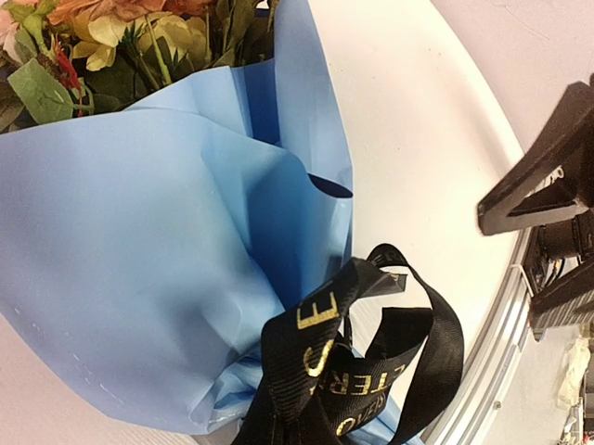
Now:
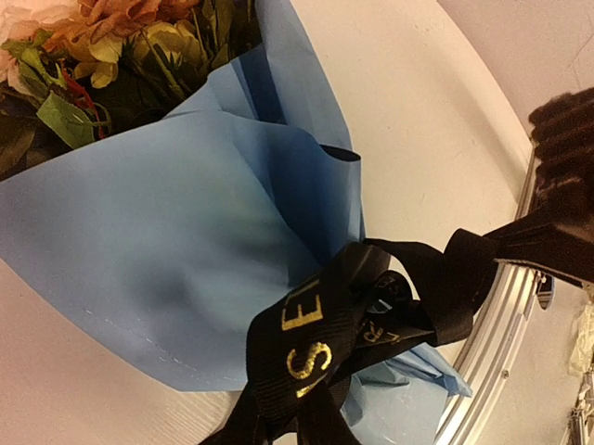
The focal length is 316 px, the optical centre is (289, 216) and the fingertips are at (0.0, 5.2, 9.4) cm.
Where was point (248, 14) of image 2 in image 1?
[268, 24]
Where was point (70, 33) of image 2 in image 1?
[72, 6]
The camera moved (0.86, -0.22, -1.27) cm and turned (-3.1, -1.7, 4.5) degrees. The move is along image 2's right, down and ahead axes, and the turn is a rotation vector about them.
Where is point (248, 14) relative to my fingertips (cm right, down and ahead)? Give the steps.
In image 1: (268, 24)
Lens distortion: too large to triangulate
Depth ≈ 16.9 cm
Right of the camera ≈ -2.6 cm
Down from the camera ≈ -12.7 cm
From the fingertips = (right, down, depth) - fingertips = (-2.6, -12.7, 16.9) - (0.0, 5.2, 9.4) = (-2.6, -17.9, 7.5) cm
Between the fingers? no
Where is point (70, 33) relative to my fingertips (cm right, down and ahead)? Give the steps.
In image 1: (72, 6)
Lens distortion: too large to triangulate
Depth ≈ 11.5 cm
Right of the camera ≈ -11.1 cm
Down from the camera ≈ -9.3 cm
From the fingertips = (right, down, depth) - fingertips = (-11.1, -9.3, 11.5) - (0.0, 5.2, 9.4) = (-11.1, -14.5, 2.1) cm
Between the fingers? no
